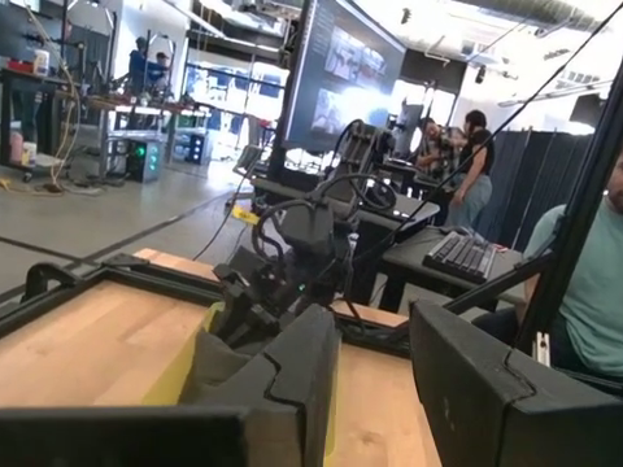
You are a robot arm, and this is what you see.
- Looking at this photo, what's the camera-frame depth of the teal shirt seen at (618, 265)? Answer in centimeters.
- 112.2 cm
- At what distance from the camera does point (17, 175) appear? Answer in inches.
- 162.7 in
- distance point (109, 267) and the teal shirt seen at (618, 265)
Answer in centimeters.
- 126.1 cm
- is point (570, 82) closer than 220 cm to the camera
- no
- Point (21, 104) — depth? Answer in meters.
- 4.085 m
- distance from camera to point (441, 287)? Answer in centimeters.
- 99.1 cm
